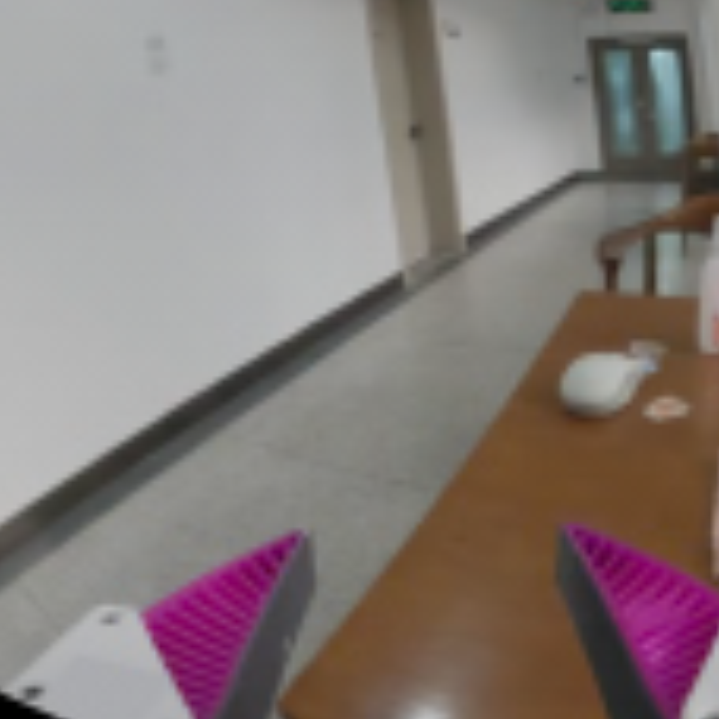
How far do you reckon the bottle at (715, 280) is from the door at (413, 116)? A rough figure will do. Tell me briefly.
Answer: Estimated: 364 centimeters.
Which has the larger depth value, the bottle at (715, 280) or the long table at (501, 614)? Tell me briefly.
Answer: Farther: the bottle
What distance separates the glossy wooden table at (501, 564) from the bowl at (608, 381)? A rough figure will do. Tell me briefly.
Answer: About 21 centimeters.
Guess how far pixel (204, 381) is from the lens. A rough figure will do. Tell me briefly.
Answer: Close to 220 centimeters.
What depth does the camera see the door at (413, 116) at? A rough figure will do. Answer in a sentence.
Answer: That's 372 centimeters.
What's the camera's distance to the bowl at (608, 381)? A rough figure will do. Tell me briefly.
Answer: Maybe 46 centimeters.
